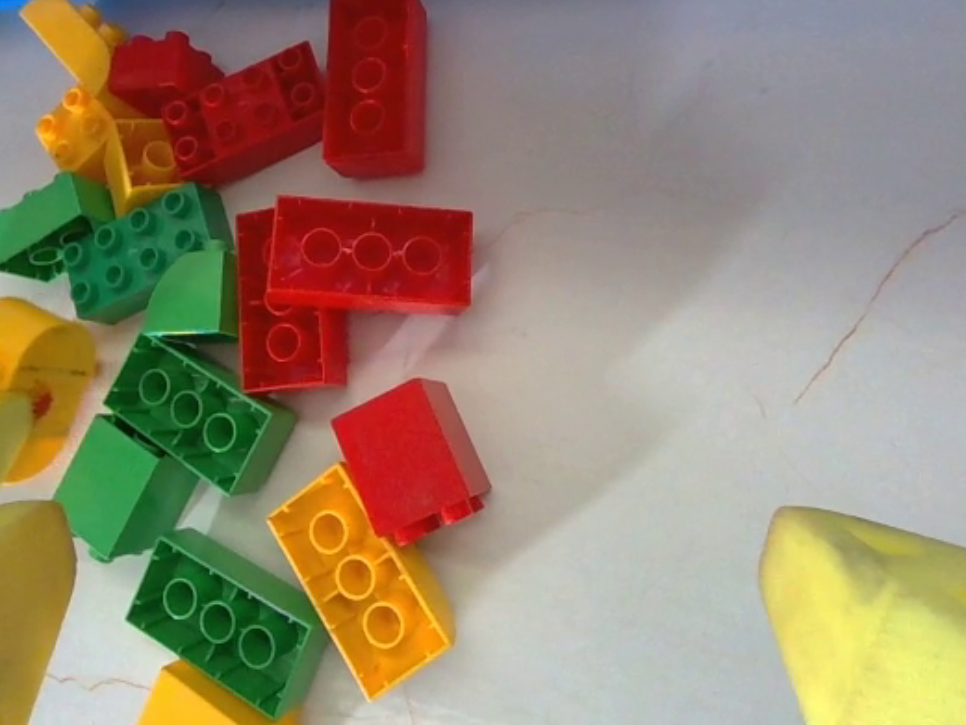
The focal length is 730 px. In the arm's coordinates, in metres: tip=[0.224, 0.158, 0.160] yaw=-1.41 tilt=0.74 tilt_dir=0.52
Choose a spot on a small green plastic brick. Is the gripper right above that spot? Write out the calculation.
Small green plastic brick: pixel (208, 603)
Going straight down, the gripper lands at: (555, 481)
Gap right in the picture ≈ -0.112 m
Gap up in the picture ≈ -0.041 m
Picture right, in the arm's axes = (cos(yaw), sin(yaw)) = (cos(-1.41), sin(-1.41)) = (0.160, -0.987)
Picture up, in the arm's axes = (-sin(yaw), cos(yaw)) = (0.987, 0.160)
Move = gap right · picture right + gap up · picture up = -0.112 · (0.160, -0.987) + (-0.041) · (0.987, 0.160) = (-0.058, 0.104) m
New position = tip + move = (0.224, 0.158) + (-0.058, 0.104) = (0.166, 0.262) m
Length of the move = √((-0.058)² + 0.104²) = 0.119 m
Lined up (within 0.02 m)? 0.119 ≥ 0.02, so no
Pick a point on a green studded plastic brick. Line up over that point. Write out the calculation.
Green studded plastic brick: pixel (26, 234)
Going straight down, the gripper lands at: (555, 481)
Gap right in the picture ≈ -0.193 m
Gap up in the picture ≈ 0.088 m
Picture right, in the arm's axes = (cos(yaw), sin(yaw)) = (cos(-1.41), sin(-1.41)) = (0.160, -0.987)
Picture up, in the arm's axes = (-sin(yaw), cos(yaw)) = (0.987, 0.160)
Move = gap right · picture right + gap up · picture up = -0.193 · (0.160, -0.987) + 0.088 · (0.987, 0.160) = (0.056, 0.205) m
New position = tip + move = (0.224, 0.158) + (0.056, 0.205) = (0.280, 0.363) m
Length of the move = √(0.056² + 0.205²) = 0.213 m
Lined up before the move (within 0.02 m)? 0.213 ≥ 0.02, so no
